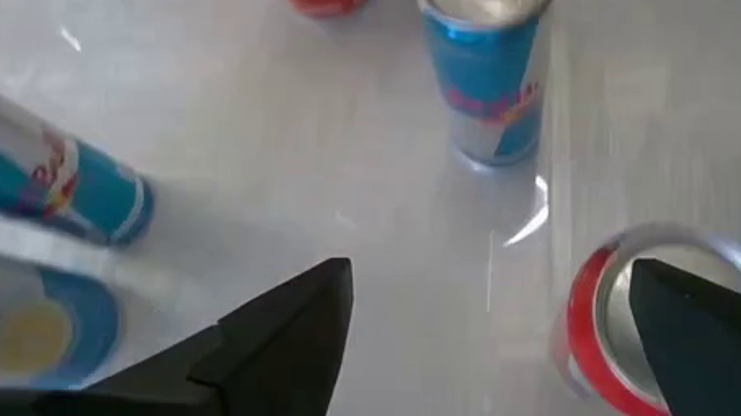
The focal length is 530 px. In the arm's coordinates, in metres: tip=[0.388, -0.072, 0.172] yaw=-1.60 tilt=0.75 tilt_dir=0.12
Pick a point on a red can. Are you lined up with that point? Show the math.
Red can: at (586, 328)
Where the gripper would land, going straight down: (518, 359)
Error right in the image ≈ 0.024 m
Error up in the image ≈ 0.000 m
Image right, in the arm's axes = (cos(yaw), sin(yaw)) = (cos(-1.60), sin(-1.60)) = (-0.029, -1.000)
Image up, in the arm's axes = (-sin(yaw), cos(yaw)) = (1.000, -0.029)
Move = error right × image right + error up × image up = 0.024 × (-0.029, -1.000) + 0.000 × (1.000, -0.029) = (-0.001, -0.024) m
Goal = tip + move = (0.388, -0.072) + (-0.001, -0.024) = (0.387, -0.096) m
Distance to move = √((-0.001)² + (-0.024)²) = 0.024 m
Lined up (within 0.02 m)? 0.024 ≥ 0.02, so no
